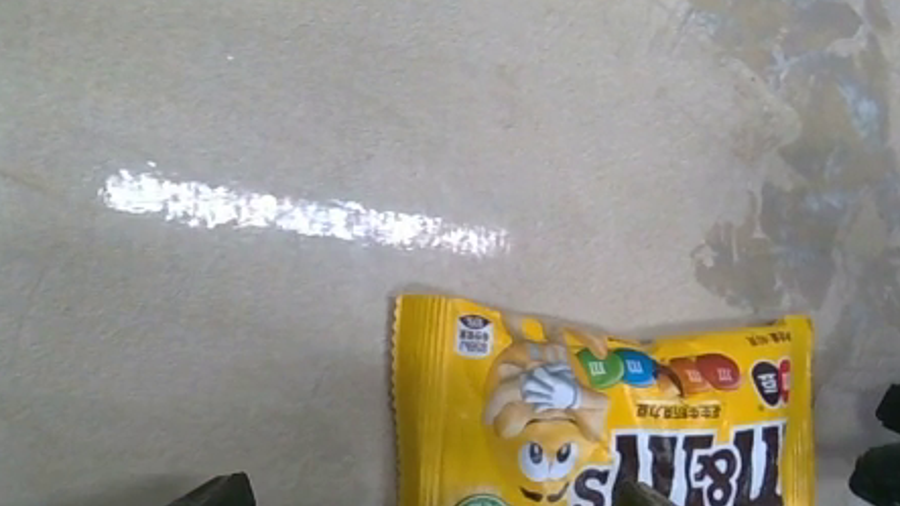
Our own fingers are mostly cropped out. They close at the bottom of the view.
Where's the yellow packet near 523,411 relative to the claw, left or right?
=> Right
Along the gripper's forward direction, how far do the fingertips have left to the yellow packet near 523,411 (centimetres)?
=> 3.1 centimetres
